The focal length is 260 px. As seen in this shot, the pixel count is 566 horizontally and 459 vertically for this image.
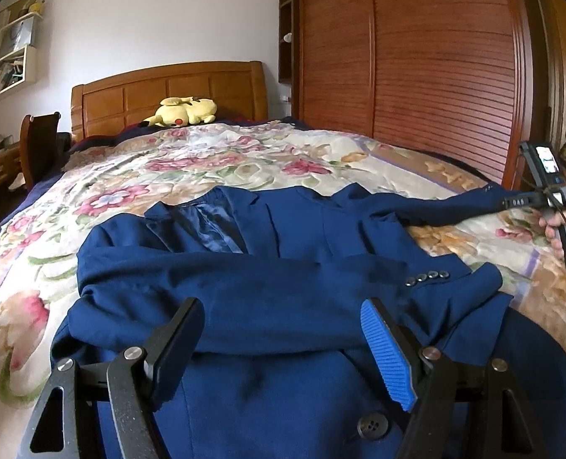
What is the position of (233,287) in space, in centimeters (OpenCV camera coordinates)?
(-5.2, 6.1, 26.3)

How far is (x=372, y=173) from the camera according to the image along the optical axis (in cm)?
66.5

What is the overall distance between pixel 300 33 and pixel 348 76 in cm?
58.6

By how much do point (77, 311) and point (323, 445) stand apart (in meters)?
0.237

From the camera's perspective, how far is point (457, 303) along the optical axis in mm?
194

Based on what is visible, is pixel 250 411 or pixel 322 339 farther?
pixel 322 339

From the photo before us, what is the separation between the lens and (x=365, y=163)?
2.338 feet

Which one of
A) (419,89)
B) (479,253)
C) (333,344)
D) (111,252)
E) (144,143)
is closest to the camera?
(333,344)

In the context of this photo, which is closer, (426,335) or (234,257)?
(426,335)

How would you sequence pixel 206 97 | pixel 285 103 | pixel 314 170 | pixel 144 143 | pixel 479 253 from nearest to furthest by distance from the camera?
pixel 479 253 < pixel 314 170 < pixel 144 143 < pixel 206 97 < pixel 285 103

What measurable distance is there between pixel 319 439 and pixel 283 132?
1.302 metres

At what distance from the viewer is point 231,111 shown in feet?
5.531

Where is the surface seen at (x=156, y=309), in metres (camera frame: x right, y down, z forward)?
(-0.117, 0.073, 0.210)

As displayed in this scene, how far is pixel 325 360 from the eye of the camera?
15.9 cm

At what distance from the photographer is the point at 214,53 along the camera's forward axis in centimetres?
152.9

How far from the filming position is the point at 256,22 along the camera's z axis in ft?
5.008

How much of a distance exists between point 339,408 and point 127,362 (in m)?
0.119

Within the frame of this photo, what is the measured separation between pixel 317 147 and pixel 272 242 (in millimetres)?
625

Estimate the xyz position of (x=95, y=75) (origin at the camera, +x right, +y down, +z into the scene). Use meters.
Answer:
(-1.303, -1.094, 1.196)

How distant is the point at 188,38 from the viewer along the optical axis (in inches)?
54.83

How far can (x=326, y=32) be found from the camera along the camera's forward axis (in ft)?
3.748

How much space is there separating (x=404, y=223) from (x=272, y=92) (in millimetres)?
1851
